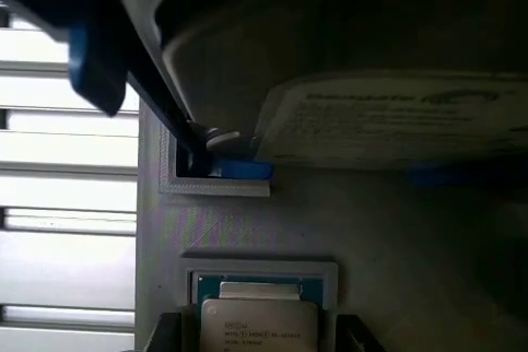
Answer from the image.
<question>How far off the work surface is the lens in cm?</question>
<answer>It's 16 centimeters up.</answer>
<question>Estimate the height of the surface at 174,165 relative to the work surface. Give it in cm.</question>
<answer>It's 4 centimeters up.</answer>
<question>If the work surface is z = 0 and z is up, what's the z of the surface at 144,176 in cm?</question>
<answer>It's 0 centimeters up.</answer>
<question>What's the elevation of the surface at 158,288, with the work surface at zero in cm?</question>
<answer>Its height is 0 centimeters.</answer>
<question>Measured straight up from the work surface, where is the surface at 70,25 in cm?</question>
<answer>It's 13 centimeters up.</answer>
